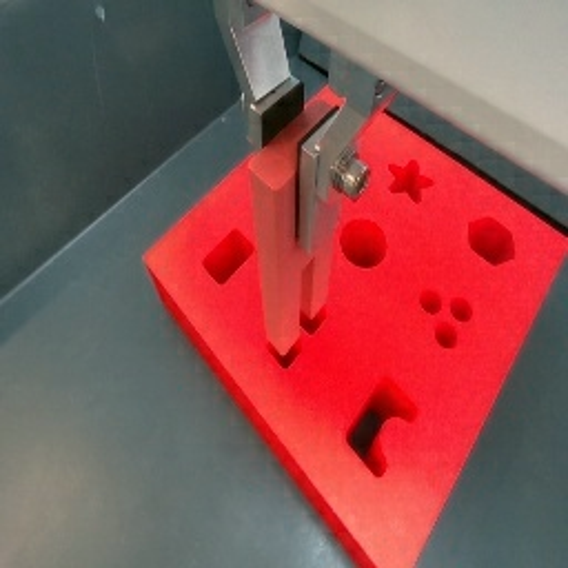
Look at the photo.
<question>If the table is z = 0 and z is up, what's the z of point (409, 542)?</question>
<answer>Approx. 4.9 cm</answer>
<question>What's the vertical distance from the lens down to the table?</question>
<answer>Approx. 25.4 cm</answer>
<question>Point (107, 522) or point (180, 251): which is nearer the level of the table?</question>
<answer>Point (107, 522)</answer>
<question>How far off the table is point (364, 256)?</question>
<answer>Approx. 2.0 cm</answer>
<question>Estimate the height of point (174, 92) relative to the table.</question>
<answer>Approx. 4.2 cm</answer>
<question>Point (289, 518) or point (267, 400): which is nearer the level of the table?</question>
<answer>Point (289, 518)</answer>
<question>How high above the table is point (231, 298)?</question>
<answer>Approx. 4.9 cm</answer>
